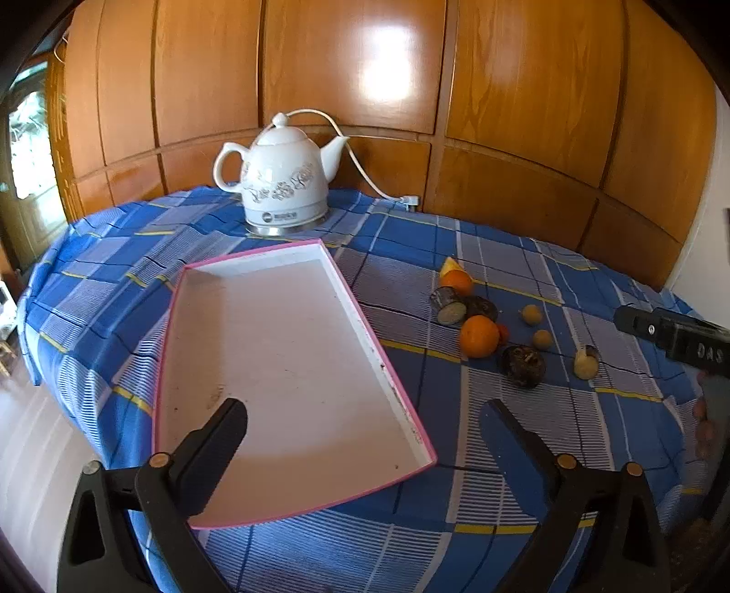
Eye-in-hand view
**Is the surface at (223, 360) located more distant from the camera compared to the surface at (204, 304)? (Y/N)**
N.

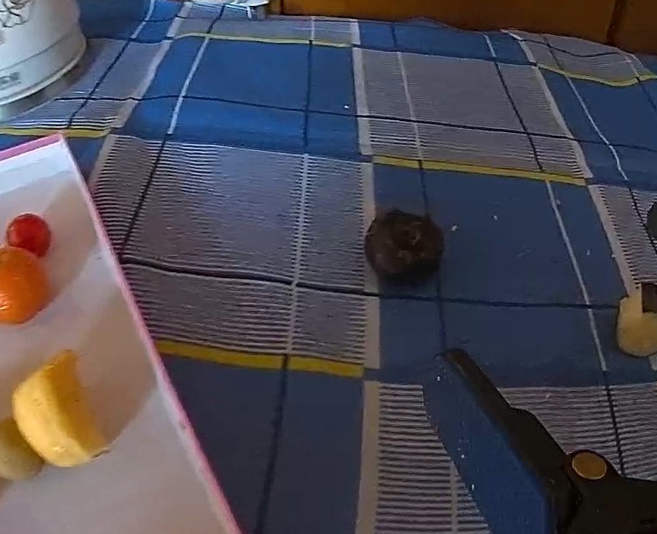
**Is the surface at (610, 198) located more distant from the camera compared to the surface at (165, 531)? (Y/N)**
Y.

